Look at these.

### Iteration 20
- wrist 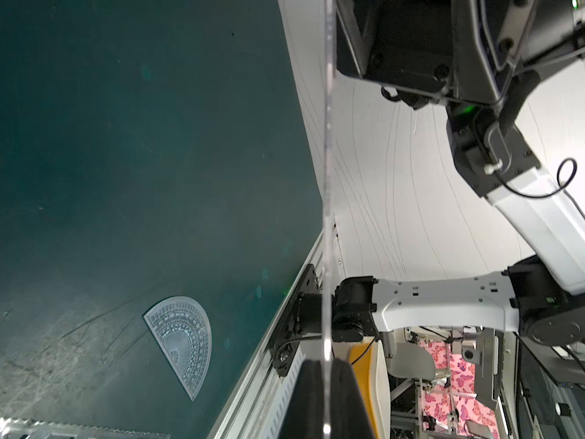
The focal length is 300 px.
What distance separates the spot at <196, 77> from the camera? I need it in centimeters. Approximately 35.0 cm.
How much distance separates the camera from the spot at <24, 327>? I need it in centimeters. Approximately 20.2 cm.

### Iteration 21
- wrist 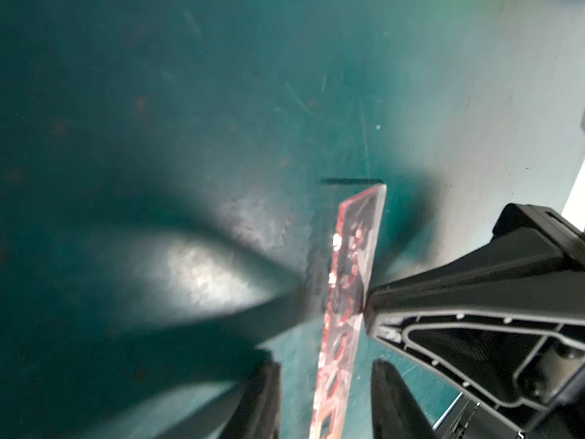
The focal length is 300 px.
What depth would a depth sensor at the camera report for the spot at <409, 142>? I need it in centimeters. Approximately 10.2 cm.

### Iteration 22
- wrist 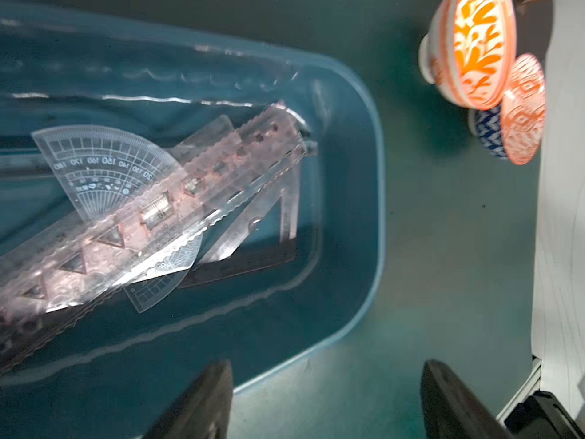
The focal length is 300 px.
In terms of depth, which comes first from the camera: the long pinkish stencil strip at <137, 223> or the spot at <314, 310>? The long pinkish stencil strip at <137, 223>.
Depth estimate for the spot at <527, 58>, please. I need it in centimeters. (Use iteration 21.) Approximately 14.3 cm.
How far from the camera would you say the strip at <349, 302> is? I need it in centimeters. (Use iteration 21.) Approximately 11.2 cm.

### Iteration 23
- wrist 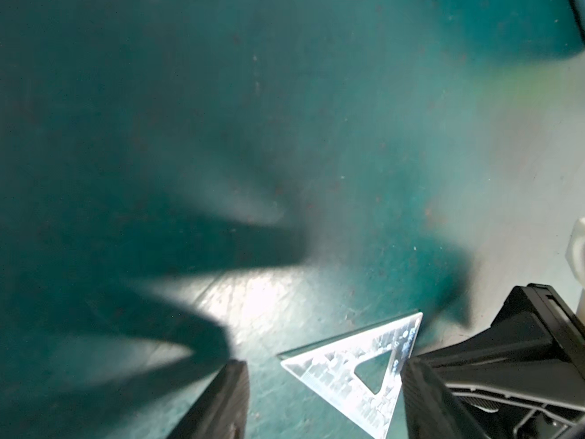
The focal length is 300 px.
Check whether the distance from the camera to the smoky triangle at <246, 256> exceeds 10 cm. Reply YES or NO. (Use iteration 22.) YES.
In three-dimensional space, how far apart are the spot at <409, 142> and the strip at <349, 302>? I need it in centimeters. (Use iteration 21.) Approximately 5.9 cm.
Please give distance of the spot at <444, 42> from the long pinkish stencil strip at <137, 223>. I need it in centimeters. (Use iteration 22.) Approximately 25.8 cm.
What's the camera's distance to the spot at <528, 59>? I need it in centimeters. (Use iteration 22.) Approximately 29.5 cm.
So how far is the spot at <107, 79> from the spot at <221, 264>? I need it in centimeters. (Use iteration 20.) Approximately 20.1 cm.
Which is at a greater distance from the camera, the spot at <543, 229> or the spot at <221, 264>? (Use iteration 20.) The spot at <221, 264>.
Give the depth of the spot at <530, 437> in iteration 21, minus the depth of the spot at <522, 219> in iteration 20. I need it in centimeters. -15.4 cm.
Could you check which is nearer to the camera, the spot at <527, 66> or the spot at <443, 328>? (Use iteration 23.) The spot at <527, 66>.
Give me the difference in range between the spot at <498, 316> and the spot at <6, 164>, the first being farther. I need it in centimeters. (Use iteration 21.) Approximately 4.9 cm.
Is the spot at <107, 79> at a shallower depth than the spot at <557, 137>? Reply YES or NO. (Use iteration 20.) YES.
